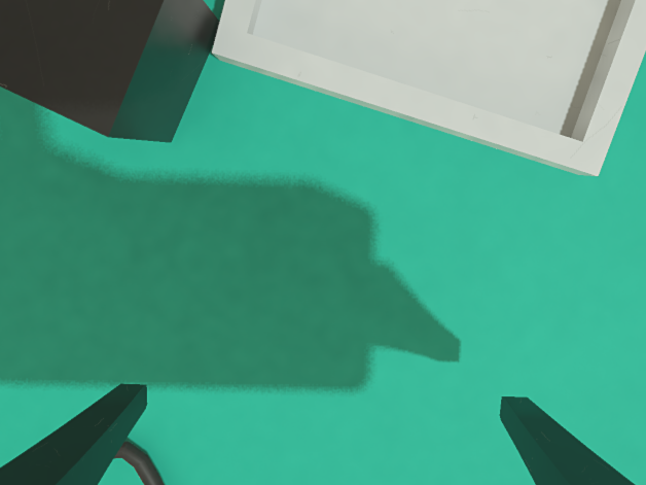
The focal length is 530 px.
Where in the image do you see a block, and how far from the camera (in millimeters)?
(96, 56), 108 millimeters

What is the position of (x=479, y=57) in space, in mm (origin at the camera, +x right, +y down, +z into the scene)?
(44, -52, 149)

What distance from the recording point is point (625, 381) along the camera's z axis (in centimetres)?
16.7

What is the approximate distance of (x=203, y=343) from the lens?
16.5 cm

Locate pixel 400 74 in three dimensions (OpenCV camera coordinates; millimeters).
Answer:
(22, -47, 150)

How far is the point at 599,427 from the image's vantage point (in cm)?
17.0

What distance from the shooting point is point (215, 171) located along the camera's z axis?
157 mm

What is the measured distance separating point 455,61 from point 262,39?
54mm

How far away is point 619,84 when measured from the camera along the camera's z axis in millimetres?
142

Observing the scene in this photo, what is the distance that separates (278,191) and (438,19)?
6.6cm

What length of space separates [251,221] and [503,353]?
0.088 m

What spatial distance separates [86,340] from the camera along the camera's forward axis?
6.51 inches

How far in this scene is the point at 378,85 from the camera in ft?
0.466

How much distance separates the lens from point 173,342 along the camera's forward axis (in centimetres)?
16.5

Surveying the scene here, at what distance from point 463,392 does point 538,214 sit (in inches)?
2.38
